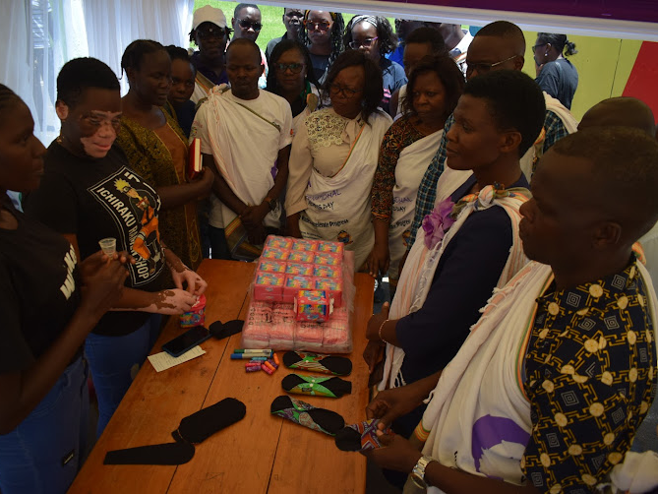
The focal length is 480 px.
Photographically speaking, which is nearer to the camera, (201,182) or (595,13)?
(201,182)

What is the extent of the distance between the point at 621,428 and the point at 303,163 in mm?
2212

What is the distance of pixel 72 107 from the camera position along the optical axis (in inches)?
60.6

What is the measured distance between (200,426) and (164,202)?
44.0 inches

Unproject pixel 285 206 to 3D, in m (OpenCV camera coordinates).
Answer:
(-0.27, -0.25, 2.93)

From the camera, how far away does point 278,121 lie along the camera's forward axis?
2.83m

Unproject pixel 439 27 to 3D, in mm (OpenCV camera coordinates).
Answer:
(1052, -2103, 4616)

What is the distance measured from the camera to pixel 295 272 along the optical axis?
2.05 m

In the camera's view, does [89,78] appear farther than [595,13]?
No

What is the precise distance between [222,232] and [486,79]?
6.35 ft

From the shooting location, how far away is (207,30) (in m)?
3.20

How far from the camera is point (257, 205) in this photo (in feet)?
9.47

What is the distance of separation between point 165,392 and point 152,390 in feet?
0.15

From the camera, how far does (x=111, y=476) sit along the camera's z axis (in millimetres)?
1297

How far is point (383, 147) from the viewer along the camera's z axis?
8.47ft

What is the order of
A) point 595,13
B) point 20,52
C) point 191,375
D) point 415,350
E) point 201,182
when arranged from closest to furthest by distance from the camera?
point 415,350, point 191,375, point 201,182, point 20,52, point 595,13

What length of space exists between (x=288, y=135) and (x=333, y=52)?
1527 mm

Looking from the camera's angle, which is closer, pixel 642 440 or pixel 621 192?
pixel 621 192

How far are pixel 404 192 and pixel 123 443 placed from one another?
5.82 ft

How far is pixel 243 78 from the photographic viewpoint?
268 cm

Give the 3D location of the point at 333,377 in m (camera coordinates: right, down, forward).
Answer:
(0.02, 0.47, 1.72)

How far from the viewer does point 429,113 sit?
239 cm

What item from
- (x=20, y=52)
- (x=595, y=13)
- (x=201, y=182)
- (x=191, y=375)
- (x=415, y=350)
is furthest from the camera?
(x=595, y=13)
